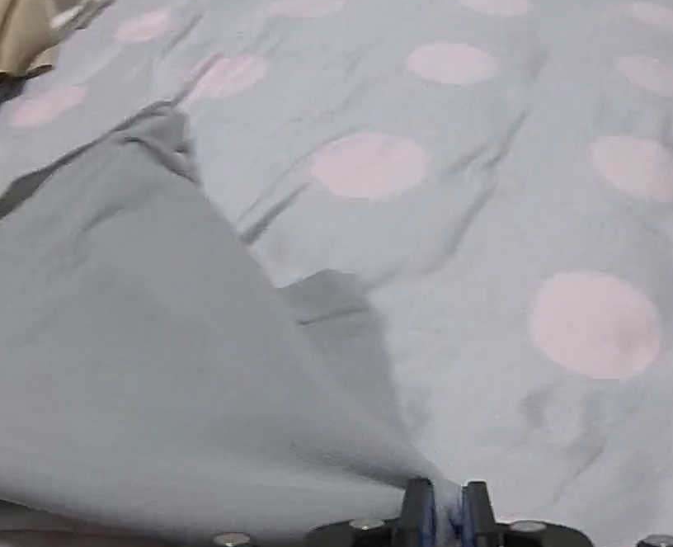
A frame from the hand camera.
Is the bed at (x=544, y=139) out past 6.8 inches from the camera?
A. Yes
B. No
A
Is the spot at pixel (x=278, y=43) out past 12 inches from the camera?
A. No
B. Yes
B
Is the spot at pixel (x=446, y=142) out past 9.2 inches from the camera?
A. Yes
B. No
A
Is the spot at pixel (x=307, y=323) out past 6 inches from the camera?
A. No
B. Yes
B
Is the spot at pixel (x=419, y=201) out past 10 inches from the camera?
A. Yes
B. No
A
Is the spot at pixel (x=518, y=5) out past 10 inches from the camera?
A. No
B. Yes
B
